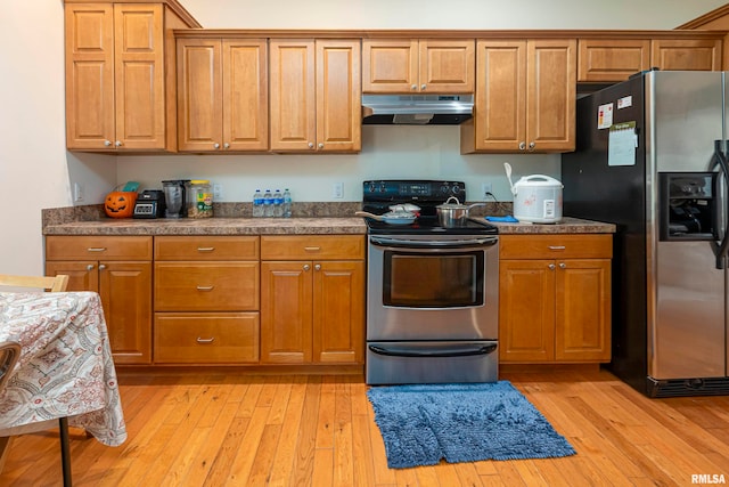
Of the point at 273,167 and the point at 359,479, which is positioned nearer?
the point at 359,479

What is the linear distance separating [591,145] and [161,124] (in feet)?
8.69

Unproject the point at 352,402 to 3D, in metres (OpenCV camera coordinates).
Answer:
(-0.06, 0.83, 2.79)

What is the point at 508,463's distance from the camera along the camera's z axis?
215 cm

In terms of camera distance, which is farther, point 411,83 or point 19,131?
point 411,83

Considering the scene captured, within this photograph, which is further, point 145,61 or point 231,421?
point 145,61

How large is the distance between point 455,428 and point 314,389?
0.87 m

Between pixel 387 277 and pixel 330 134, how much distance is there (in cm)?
102

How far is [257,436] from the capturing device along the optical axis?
2.39m

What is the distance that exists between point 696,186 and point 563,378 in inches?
50.4

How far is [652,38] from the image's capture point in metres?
3.37

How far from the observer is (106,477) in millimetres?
2035

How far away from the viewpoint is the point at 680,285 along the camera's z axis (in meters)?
2.77

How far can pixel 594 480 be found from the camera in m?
2.02

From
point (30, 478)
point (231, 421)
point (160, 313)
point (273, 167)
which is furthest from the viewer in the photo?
point (273, 167)

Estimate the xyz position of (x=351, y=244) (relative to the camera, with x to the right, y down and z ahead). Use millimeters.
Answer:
(-75, 6, 3018)

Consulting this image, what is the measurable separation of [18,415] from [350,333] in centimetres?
174

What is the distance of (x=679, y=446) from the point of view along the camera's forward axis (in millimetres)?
2277

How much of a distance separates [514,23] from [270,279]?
2.49 m

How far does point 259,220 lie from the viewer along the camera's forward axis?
3.38 metres

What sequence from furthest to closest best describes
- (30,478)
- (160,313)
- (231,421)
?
1. (160,313)
2. (231,421)
3. (30,478)

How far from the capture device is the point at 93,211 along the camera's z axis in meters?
3.41

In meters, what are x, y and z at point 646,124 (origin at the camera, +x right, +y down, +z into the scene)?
(1.45, -0.61, 2.73)
